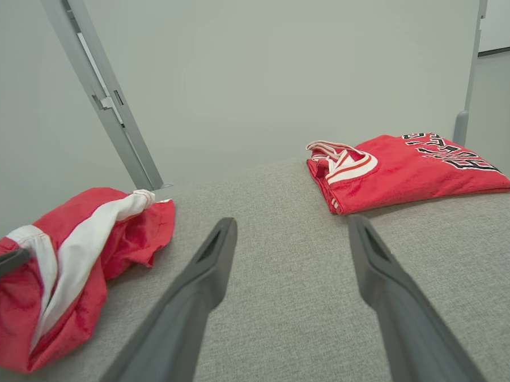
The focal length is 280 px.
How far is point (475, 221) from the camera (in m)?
0.268
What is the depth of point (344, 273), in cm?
24.0
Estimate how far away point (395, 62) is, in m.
0.753
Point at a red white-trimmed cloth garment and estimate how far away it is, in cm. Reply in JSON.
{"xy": [29, 318], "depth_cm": 19.2}
